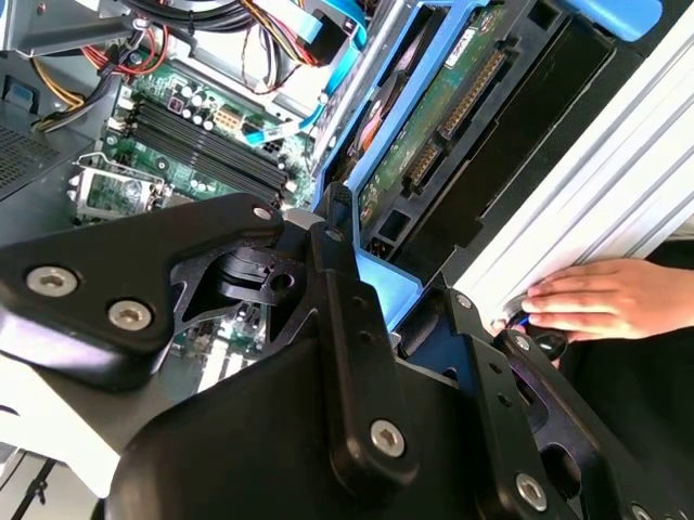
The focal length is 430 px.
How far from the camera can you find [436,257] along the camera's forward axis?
13.8cm

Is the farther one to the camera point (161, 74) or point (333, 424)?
point (161, 74)

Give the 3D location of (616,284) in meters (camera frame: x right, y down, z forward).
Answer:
(0.269, 0.026, 0.422)

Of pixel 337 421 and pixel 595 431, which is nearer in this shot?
pixel 337 421

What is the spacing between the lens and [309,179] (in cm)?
37.6

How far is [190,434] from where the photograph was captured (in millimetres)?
57

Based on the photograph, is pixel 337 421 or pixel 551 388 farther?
pixel 551 388

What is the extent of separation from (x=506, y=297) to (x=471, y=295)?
0.134 ft

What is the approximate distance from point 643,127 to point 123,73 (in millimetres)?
431

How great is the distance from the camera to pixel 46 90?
1.130ft

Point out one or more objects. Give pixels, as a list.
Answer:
- blue bracket (385, 290)

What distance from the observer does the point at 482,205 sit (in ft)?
0.434

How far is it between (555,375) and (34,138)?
0.388 meters

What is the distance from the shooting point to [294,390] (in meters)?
0.073

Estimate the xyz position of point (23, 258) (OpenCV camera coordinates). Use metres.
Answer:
(-0.050, 0.000, 0.066)

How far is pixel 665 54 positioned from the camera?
1.132 feet

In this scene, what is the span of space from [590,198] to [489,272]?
119 mm

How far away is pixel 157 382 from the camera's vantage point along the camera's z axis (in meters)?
0.071
